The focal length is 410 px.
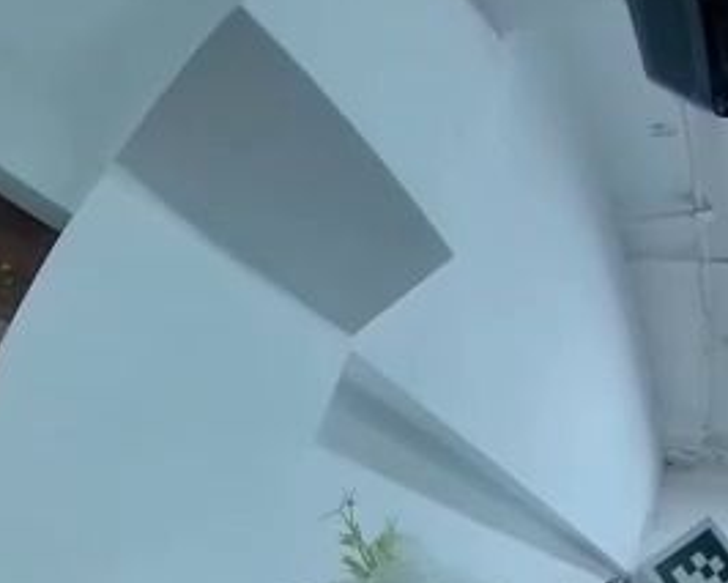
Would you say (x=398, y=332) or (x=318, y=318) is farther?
(x=398, y=332)

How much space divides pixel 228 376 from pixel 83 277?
20.5 centimetres

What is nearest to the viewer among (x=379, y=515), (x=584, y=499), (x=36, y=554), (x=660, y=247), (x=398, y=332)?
(x=36, y=554)

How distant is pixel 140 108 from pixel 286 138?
0.590ft

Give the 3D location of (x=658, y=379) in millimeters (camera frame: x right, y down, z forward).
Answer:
(2546, 614, 3074)

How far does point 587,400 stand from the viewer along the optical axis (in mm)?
1625

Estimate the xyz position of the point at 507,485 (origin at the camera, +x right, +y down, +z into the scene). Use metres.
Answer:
(0.484, 0.626, 1.217)

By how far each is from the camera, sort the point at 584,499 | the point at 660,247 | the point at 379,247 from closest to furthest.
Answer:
the point at 379,247
the point at 584,499
the point at 660,247

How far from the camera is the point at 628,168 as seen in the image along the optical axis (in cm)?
197.3

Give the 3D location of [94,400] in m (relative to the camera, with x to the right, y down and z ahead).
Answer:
(-0.293, 0.101, 0.398)

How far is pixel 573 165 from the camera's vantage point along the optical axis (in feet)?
5.48

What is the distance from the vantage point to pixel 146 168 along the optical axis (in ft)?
1.52

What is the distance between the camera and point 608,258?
2008 mm

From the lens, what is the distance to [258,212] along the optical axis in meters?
0.52

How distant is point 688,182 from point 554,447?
158.7 centimetres

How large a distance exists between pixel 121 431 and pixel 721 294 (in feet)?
10.15

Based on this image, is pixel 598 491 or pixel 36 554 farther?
pixel 598 491

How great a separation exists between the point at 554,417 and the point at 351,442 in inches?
33.56

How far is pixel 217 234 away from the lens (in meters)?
0.52

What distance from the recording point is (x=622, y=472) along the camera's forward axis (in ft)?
7.27

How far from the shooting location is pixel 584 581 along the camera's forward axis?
85.79 inches

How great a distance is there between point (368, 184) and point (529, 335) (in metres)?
0.88

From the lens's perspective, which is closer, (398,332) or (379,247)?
(379,247)
